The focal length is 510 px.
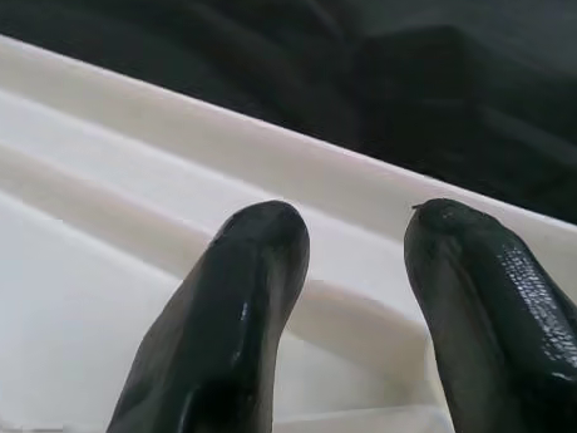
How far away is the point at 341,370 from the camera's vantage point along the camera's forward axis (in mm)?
142

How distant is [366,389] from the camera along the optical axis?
13.8cm

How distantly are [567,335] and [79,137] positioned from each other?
8.88 inches

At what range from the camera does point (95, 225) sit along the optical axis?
0.673ft

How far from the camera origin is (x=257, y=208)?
94 millimetres

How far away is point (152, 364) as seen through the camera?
62 millimetres

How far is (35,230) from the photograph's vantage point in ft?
0.681

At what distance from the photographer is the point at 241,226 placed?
8.4cm

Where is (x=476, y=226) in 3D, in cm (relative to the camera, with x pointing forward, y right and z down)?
(7.5, 2.8, 0.2)

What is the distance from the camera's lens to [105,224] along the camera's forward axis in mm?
205

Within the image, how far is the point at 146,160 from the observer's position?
222 mm

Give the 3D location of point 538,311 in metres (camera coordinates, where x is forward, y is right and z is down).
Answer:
(0.061, 0.030, 0.012)

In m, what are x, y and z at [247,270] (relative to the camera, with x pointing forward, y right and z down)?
(0.069, -0.005, 0.007)
